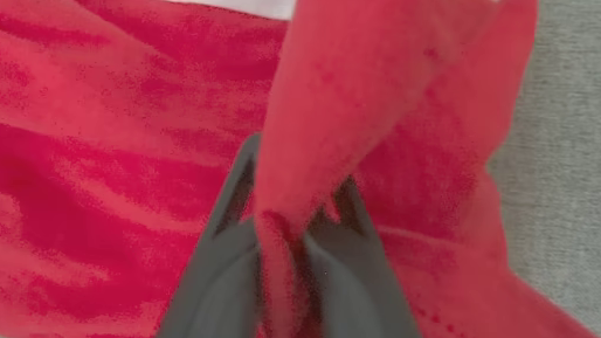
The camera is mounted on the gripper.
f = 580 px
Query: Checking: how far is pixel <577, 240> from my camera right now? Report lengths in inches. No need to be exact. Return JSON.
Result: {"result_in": 7}
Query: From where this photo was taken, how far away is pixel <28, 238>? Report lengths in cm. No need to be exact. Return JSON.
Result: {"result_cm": 16}
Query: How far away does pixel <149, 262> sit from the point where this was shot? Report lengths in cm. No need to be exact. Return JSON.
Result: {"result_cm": 16}
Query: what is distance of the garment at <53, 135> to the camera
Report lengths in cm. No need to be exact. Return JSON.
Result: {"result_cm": 15}
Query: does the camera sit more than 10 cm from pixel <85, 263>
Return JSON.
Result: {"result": true}
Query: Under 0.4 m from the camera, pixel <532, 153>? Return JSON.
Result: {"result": true}
